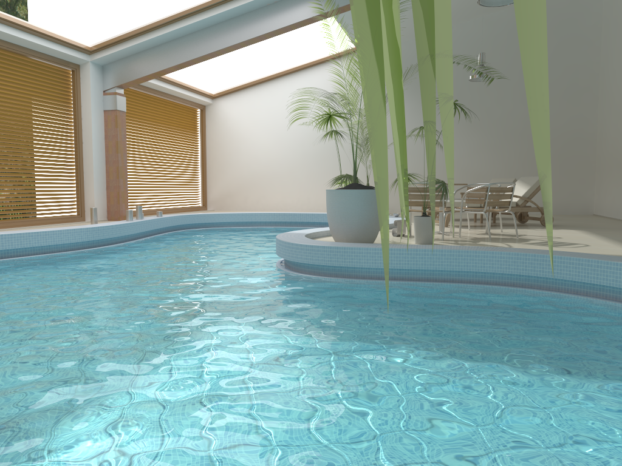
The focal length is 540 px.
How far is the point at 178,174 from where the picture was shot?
1458 cm

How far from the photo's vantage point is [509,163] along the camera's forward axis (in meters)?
13.4

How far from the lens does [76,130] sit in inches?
405

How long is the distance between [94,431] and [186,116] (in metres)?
13.7

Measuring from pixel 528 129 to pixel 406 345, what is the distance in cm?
1163

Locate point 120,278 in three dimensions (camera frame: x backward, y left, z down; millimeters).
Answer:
(-5514, 1949, 463)

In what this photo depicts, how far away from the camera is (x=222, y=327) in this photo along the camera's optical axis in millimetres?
3561

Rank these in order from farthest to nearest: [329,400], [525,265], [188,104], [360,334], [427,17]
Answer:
[188,104] > [525,265] > [360,334] > [329,400] > [427,17]

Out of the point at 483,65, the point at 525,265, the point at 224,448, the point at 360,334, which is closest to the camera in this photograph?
the point at 224,448

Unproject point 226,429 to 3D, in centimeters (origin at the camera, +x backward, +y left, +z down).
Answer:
(-206, 32, 76)

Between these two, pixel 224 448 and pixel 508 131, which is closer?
pixel 224 448

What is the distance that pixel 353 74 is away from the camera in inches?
225

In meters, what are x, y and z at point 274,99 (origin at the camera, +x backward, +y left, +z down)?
(-14.89, 1.00, -3.70)

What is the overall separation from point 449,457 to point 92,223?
8.61 meters

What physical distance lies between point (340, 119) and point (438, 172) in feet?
9.73

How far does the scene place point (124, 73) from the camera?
10492mm

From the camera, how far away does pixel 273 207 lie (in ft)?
49.8

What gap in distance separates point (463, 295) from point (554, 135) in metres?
10.1

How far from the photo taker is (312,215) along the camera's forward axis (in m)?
12.4

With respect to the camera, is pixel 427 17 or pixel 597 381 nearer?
pixel 427 17

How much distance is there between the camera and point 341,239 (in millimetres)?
6002

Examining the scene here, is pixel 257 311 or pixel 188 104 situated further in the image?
pixel 188 104

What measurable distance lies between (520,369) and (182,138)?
1324cm
